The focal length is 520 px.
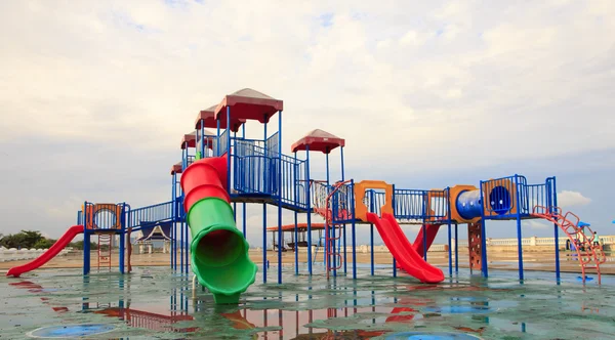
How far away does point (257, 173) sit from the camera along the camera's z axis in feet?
53.2

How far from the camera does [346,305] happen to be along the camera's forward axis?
10430 millimetres

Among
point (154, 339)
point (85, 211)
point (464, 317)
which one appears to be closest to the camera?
point (154, 339)

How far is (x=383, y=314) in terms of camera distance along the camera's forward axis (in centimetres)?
909

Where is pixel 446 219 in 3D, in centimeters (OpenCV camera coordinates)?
(580, 207, 2177)

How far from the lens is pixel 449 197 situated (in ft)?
70.5

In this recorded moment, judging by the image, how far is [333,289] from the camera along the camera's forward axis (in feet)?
47.2

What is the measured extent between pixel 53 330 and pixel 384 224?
12.9 m

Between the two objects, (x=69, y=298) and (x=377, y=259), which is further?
(x=377, y=259)

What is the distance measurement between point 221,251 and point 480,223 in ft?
45.3

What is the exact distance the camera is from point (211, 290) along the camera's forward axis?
10711 millimetres

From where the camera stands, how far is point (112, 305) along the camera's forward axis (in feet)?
36.4

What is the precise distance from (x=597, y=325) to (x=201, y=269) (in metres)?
7.71

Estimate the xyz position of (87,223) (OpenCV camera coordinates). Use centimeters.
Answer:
(-1076, 263, 2553)

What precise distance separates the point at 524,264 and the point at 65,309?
25306 millimetres

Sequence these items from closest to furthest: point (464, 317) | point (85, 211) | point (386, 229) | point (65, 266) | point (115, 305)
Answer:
1. point (464, 317)
2. point (115, 305)
3. point (386, 229)
4. point (85, 211)
5. point (65, 266)

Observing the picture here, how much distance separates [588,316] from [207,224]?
7459 mm

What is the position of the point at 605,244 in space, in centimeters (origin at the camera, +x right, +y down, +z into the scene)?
(2471, 617, 4328)

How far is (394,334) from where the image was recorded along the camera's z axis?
7.18 meters

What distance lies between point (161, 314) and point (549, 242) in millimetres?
56522

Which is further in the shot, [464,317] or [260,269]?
[260,269]

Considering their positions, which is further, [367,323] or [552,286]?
[552,286]

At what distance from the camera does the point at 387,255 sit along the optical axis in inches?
2299
